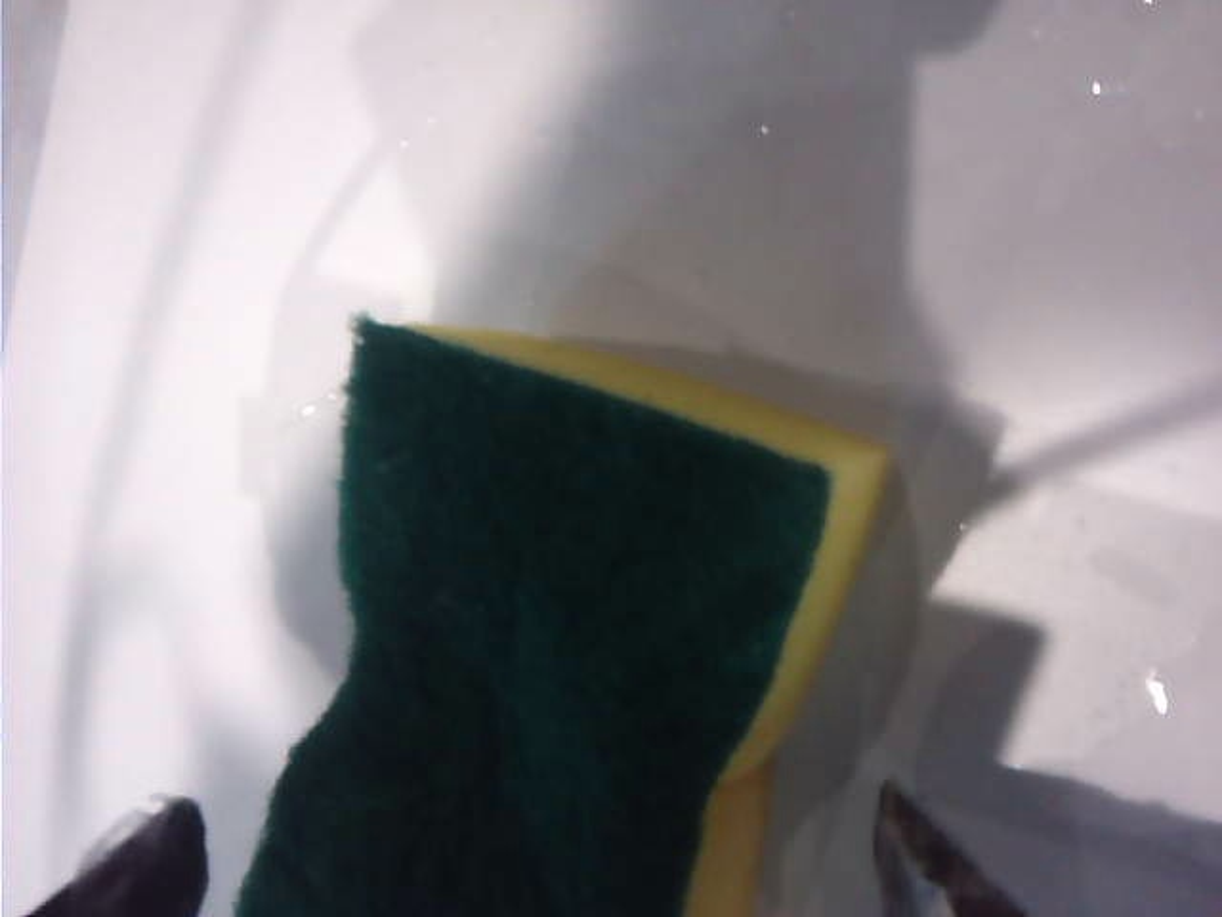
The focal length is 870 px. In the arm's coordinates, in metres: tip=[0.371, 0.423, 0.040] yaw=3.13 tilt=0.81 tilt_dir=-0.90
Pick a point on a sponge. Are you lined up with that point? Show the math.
Sponge: pixel (600, 549)
Going straight down, the gripper lands at: (590, 772)
Offset right in the picture ≈ 0.003 m
Offset up in the picture ≈ 0.027 m
Picture right, in the arm's axes = (cos(yaw), sin(yaw)) = (cos(3.13), sin(3.13)) = (-1.000, 0.012)
Picture up, in the arm's axes = (-sin(yaw), cos(yaw)) = (-0.012, -1.000)
Move = offset right × picture right + offset up × picture up = 0.003 × (-1.000, 0.012) + 0.027 × (-0.012, -1.000) = (-0.003, -0.027) m
New position = tip + move = (0.371, 0.423) + (-0.003, -0.027) = (0.368, 0.396) m
Length of the move = √((-0.003)² + (-0.027)²) = 0.027 m
Lined up (within 0.02 m)? 0.027 ≥ 0.02, so no
